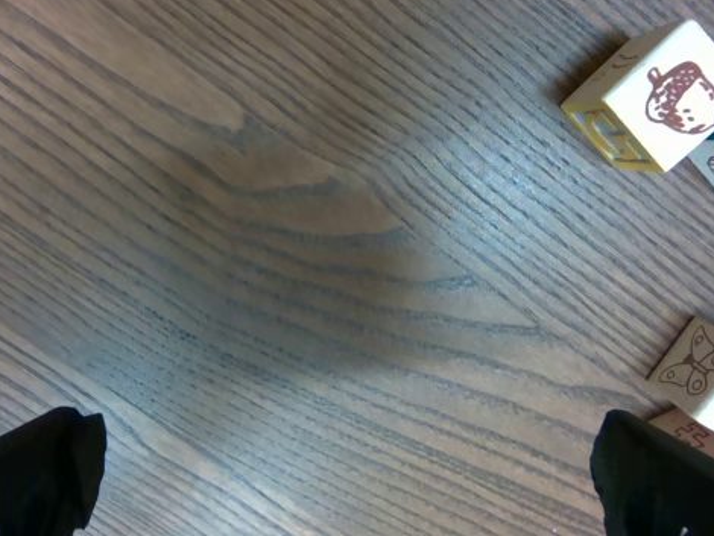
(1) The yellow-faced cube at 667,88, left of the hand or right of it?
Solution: right
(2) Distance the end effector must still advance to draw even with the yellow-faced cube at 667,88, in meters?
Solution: 0.075 meters
